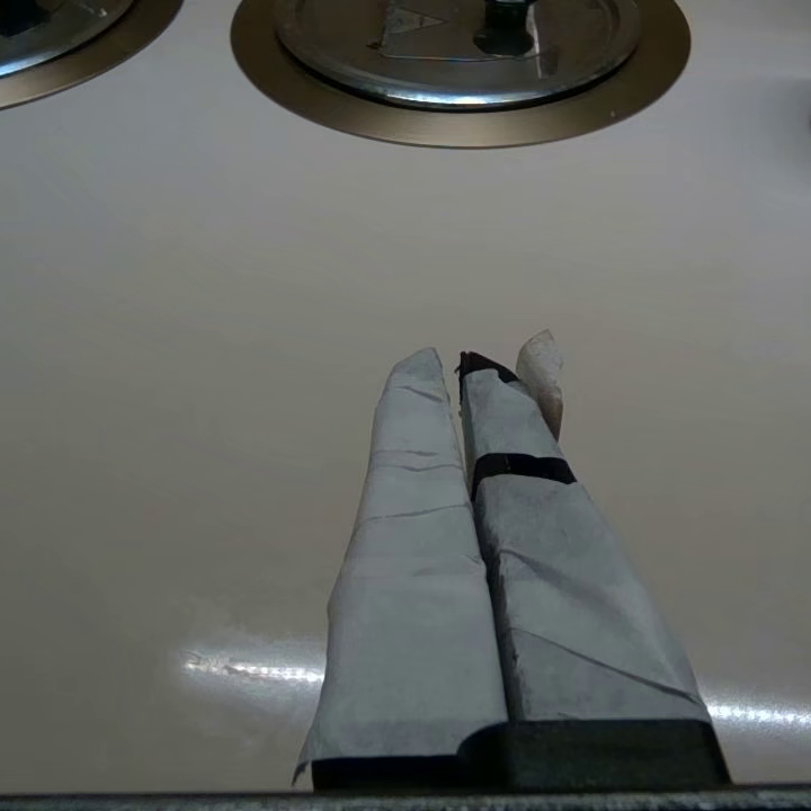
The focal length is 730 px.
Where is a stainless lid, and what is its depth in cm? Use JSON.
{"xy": [437, 54], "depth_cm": 41.5}
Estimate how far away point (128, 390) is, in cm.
28.5
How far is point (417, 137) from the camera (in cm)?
38.0
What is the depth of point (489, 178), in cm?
36.3
